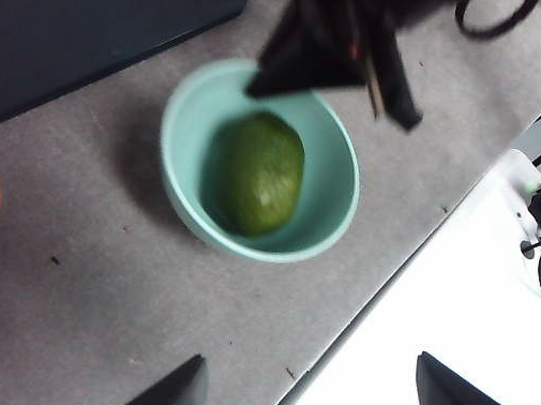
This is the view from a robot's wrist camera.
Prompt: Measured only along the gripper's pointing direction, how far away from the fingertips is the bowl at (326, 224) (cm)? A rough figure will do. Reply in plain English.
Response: The axial distance from the jaws to the bowl at (326, 224) is 20 centimetres.

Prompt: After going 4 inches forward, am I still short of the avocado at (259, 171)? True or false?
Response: true

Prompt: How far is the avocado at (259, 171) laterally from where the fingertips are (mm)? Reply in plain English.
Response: Laterally, the avocado at (259, 171) lies away from the gripper tips by 34 millimetres left.

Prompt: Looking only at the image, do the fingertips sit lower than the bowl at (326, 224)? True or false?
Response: True.

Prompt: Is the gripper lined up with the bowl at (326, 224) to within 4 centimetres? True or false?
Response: true

